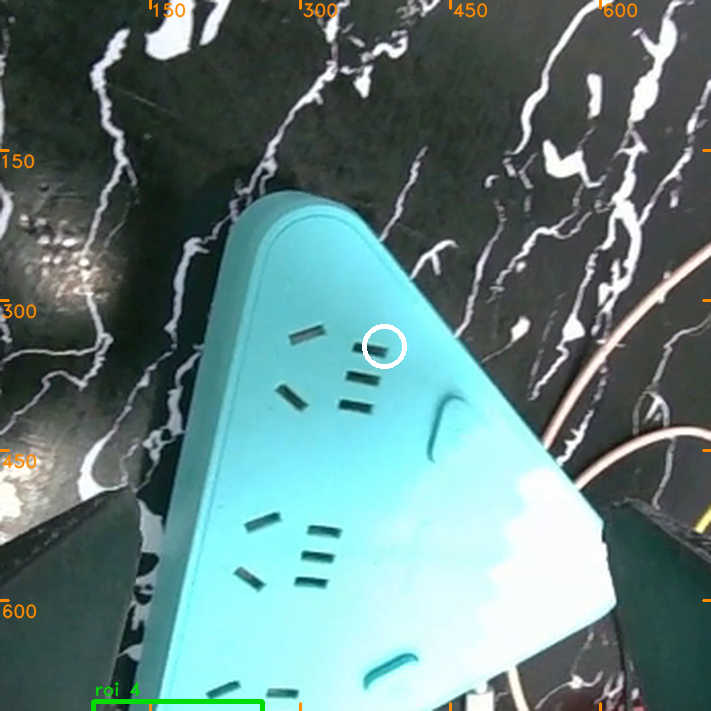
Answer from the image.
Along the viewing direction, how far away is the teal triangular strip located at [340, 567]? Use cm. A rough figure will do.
From the lens, the teal triangular strip located at [340, 567] is about 18 cm away.
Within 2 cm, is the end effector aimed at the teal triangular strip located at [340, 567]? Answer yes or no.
No.
